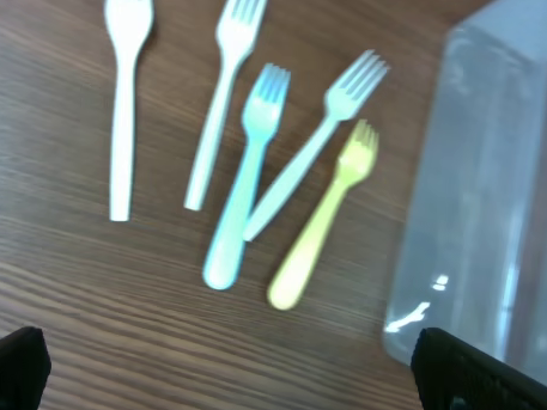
Work out how far the surface at column 536, row 42 is from the camera's viewpoint. (in cm) Approx. 37.2cm.
Work out how far the surface at column 150, row 261 is from the camera's viewpoint. (in cm) Approx. 24.3cm.
Work out how far the surface at column 164, row 238 is from the camera's viewpoint. (in cm) Approx. 24.8cm.
Work out how far the surface at column 427, row 242 is from the camera's viewpoint. (in cm) Approx. 33.6cm.
Work out how far the surface at column 342, row 378 is from the camera's viewpoint. (in cm) Approx. 29.3cm.
